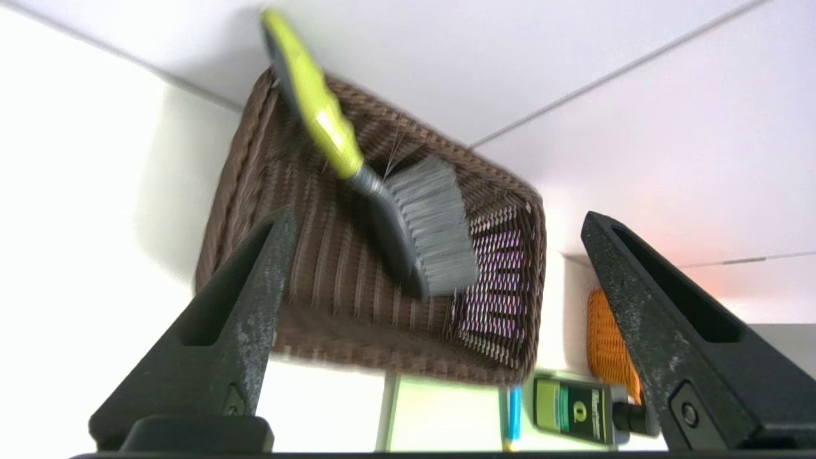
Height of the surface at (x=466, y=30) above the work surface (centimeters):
20
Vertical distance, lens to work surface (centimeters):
36
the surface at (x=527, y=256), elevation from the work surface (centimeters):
10
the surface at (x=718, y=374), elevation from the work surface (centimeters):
33
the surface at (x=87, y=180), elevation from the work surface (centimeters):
0
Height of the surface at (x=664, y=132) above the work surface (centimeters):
24
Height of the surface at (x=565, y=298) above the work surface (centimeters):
0
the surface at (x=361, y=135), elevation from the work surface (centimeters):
8
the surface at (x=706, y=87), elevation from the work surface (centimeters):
28
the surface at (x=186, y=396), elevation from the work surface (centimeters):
29
